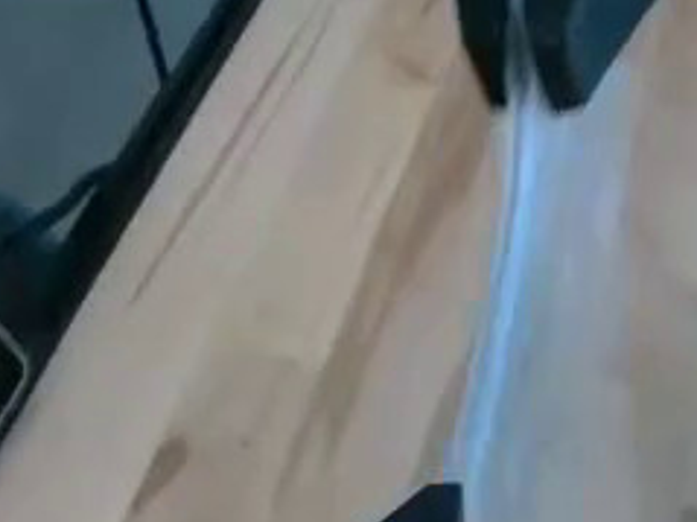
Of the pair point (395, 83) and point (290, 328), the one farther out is point (395, 83).
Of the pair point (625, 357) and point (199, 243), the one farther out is point (199, 243).
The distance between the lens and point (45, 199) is 37.8 cm.
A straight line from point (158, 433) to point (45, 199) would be 10.3 cm long.
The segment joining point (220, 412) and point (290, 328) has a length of 4.1 cm.
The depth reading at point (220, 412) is 33.6 cm.
